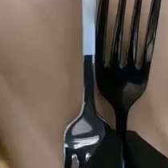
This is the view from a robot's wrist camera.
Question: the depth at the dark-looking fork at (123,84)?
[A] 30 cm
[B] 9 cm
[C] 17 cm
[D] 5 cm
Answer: B

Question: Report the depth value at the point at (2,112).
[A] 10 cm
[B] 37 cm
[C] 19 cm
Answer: A

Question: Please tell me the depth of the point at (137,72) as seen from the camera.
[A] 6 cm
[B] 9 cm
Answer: B

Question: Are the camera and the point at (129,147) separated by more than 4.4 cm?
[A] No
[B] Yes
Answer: B

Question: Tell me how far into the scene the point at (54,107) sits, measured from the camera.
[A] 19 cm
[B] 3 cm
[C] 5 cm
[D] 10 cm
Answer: D

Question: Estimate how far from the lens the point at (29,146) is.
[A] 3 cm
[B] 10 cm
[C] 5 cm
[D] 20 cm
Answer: B

